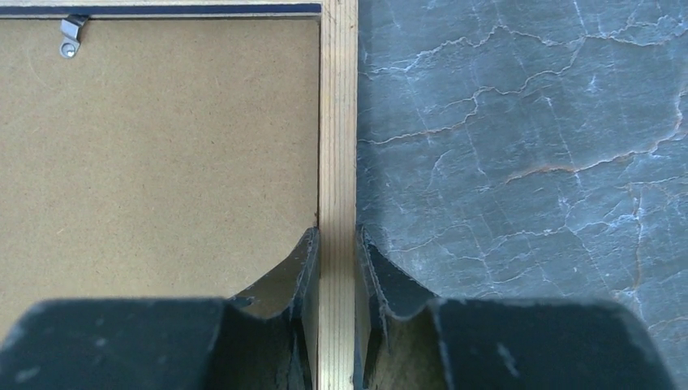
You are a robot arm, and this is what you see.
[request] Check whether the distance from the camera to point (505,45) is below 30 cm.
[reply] yep
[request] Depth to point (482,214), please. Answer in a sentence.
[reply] From where the picture was taken, point (482,214) is about 16.1 cm away.
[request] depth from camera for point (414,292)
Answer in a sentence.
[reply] Point (414,292) appears at a camera distance of 8.1 cm.
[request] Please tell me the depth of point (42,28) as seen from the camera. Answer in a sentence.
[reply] The distance between the lens and point (42,28) is 15.6 cm.
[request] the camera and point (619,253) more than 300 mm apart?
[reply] nope
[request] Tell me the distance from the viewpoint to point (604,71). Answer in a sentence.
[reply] The depth of point (604,71) is 15.7 cm.
